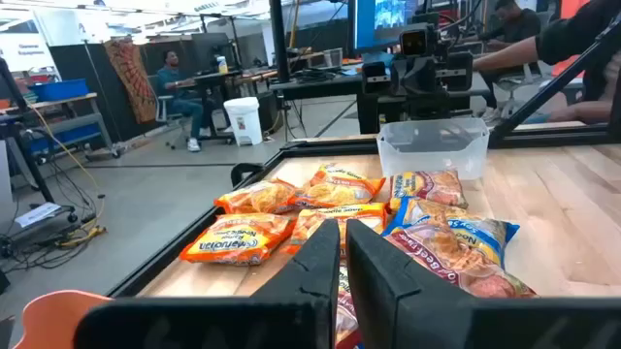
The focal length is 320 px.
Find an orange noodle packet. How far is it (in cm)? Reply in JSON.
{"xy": [337, 188], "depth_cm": 52.0}
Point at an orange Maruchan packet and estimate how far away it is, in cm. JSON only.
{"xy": [243, 237], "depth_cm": 42.6}
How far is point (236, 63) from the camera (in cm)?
447.9
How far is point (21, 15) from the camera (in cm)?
408.5
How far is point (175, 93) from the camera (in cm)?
435.6
